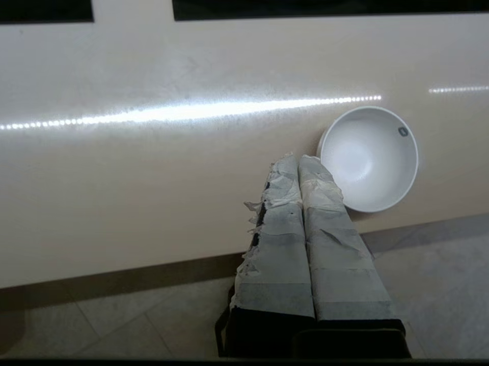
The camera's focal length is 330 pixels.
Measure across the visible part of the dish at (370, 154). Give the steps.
True size ≈ 11.3 cm
Edges: (346, 112), (398, 202)
Size in pixels = √((398 - 346)² + (202 - 112)²) = 104 px
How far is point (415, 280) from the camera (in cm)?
150.5
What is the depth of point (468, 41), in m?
0.452
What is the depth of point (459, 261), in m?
1.548
